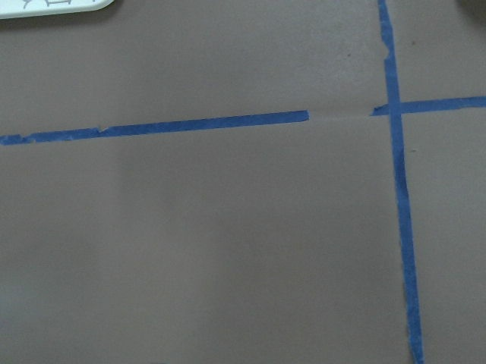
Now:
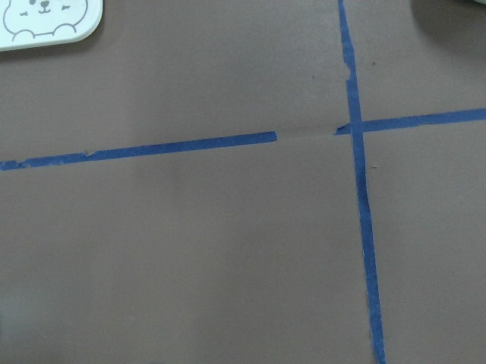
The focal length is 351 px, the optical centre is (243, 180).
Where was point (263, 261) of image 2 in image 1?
[291, 249]
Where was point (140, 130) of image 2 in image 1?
[159, 105]
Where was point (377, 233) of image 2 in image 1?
[416, 222]
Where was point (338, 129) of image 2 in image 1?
[375, 109]
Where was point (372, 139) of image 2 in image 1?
[411, 121]
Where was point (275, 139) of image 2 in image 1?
[306, 118]
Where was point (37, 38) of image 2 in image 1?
[51, 6]
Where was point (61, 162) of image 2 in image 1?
[71, 138]
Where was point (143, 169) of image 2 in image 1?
[162, 147]
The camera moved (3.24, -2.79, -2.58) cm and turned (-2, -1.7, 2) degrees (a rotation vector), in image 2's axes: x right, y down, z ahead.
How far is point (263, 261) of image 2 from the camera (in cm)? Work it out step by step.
In image 1: (291, 249)
Lens distortion: small
Without the rotation = (291, 249) rotated by (2, 1.7, -2) degrees = (303, 235)
Shift in x = 303 - 263 = 40 px
Pixels from centre = 303 - 243 = 60 px
Depth = (focal length * move right - pixels from centre * move ahead) / shift = (351 * 3.24 - 60 * (-2.58)) / 40 = (1137.24 - (-154.8)) / 40 = 1292.04 / 40 = 32.3 cm
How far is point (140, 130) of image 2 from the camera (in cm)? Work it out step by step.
In image 1: (159, 105)
Lens distortion: small
Without the rotation = (159, 105) rotated by (2, 1.7, -2) degrees = (167, 95)
Shift in y = 95 - 130 = -35 px
Pixels from centre = 95 - 180 = -85 px
Depth = (focal length * move down - pixels from centre * move ahead) / shift = (351 * (-2.79) - (-85) * (-2.58)) / (-35) = (-979.29 - 219.3) / (-35) = -1198.59 / (-35) = 34.2 cm
